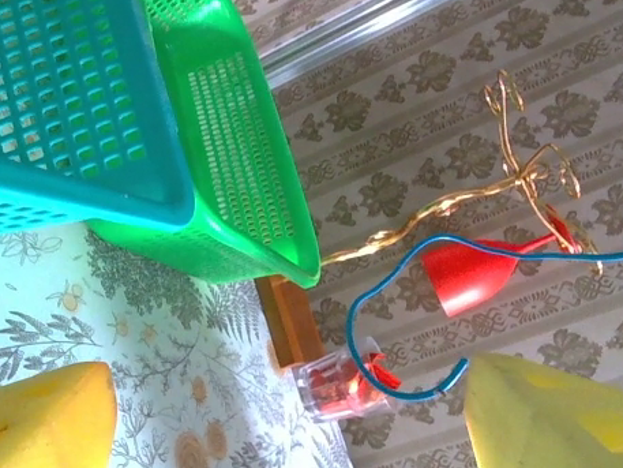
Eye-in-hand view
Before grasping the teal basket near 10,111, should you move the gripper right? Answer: No
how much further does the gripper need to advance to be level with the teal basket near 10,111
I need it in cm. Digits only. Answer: 21.8
